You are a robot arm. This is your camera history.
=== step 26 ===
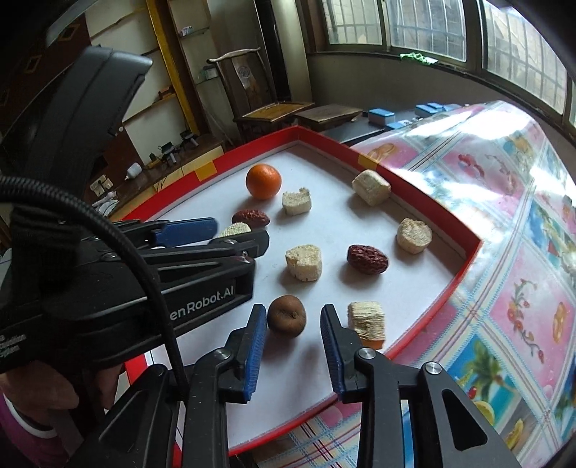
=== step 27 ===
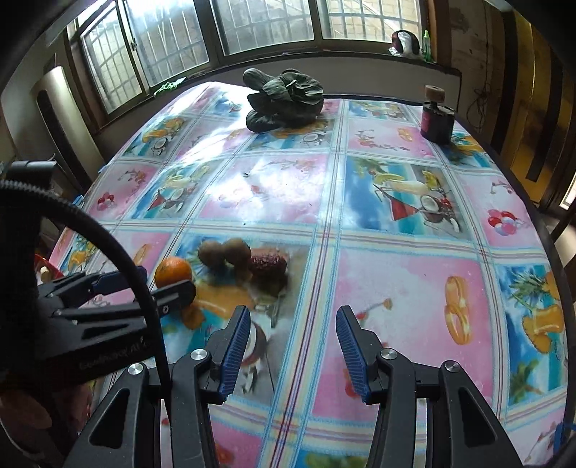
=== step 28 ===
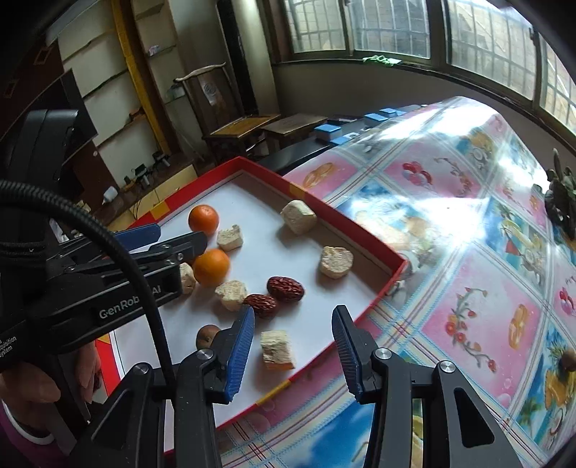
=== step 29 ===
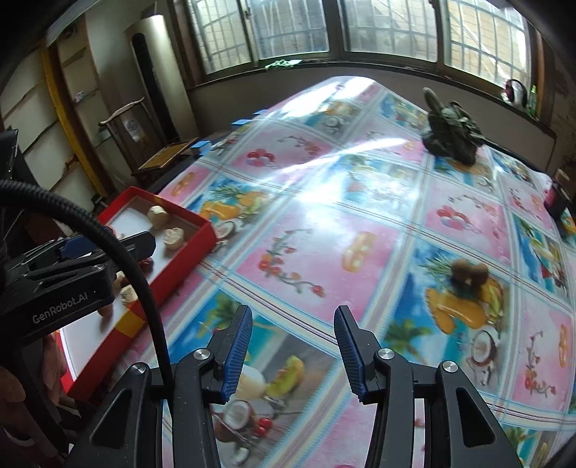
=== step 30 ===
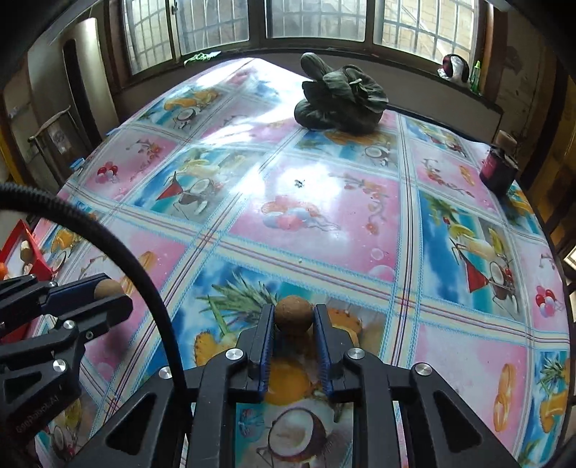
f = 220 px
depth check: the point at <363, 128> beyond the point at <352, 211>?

Yes

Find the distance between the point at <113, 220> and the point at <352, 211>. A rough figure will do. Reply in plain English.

Estimated: 0.24 m.

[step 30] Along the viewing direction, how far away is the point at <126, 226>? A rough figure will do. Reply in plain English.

Depth: 0.18 m.

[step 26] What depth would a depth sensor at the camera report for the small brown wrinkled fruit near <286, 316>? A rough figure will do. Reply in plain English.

Estimated at 0.12 m.

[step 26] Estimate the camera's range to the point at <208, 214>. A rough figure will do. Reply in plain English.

About 0.22 m.

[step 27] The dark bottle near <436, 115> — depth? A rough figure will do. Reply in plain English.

Approximately 0.23 m.

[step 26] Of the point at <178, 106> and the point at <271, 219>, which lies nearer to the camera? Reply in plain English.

Closer: the point at <271, 219>

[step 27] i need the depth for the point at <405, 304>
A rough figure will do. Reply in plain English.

0.14 m.

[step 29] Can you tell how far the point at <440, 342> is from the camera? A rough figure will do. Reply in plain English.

I'd estimate 0.14 m.

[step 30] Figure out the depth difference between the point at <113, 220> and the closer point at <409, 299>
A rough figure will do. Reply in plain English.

My estimate is 0.05 m.

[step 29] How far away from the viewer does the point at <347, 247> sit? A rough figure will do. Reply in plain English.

About 0.21 m.

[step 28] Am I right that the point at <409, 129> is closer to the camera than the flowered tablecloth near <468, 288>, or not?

No

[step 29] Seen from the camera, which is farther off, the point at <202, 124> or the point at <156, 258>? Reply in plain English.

The point at <202, 124> is farther.

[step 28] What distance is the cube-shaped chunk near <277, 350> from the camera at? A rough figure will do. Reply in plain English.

0.13 m or so.

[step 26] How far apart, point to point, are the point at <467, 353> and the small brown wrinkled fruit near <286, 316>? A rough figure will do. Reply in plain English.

Somewhere around 0.13 m.

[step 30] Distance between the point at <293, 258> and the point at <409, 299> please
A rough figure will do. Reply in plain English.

They're about 0.08 m apart.

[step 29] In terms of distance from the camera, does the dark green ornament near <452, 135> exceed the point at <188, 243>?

Yes

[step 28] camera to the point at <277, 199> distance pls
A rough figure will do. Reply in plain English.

Roughly 0.26 m.

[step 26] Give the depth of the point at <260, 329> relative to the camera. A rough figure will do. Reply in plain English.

The depth is 0.10 m.

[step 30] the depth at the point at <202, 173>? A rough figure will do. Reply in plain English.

That's 0.22 m.

